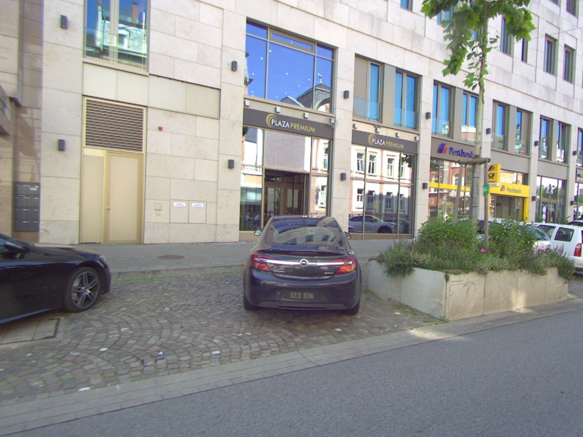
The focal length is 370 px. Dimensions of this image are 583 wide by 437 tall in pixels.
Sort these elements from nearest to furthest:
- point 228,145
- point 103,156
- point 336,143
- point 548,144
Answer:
point 103,156 → point 228,145 → point 336,143 → point 548,144

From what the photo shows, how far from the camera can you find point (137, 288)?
6928 mm

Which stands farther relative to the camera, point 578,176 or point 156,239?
point 578,176

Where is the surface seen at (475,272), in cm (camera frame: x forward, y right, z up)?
(614, 312, -88)

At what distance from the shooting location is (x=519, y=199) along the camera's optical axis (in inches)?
896

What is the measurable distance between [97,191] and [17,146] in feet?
7.51

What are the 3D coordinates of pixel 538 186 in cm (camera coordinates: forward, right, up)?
(2349, 1609, 197)

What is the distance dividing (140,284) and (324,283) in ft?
13.3

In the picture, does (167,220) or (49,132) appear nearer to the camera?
(49,132)

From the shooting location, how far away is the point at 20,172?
10849 mm

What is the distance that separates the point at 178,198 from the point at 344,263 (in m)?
8.82

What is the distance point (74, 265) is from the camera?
5.69 metres

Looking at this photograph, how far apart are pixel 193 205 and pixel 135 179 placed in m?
1.96

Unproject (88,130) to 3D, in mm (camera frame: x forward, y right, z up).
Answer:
(11318, -6017, 2498)

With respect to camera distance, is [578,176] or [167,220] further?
[578,176]

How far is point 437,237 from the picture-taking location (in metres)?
6.75

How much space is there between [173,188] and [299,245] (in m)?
8.43

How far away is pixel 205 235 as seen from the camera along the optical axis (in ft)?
42.3

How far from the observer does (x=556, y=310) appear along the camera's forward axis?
6.51 meters

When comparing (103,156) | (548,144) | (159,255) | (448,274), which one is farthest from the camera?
(548,144)

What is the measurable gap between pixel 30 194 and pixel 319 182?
34.5 meters

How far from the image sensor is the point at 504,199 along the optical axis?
23946 mm

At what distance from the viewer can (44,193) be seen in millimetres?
10643
